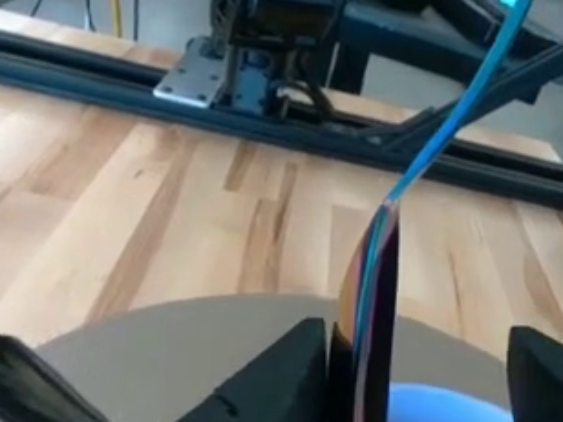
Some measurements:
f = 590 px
What depth would a depth sensor at the camera report for the spot at pixel (203,68)? (Unit: centimeters)
61.6 centimetres
In this picture, how far from the camera is the spot at pixel (10,53)? (Unit: centimeters)
62.0 centimetres
Could you estimate how far the spot at pixel (541,242) is from the camera? (Unit: centimeters)
51.2 centimetres
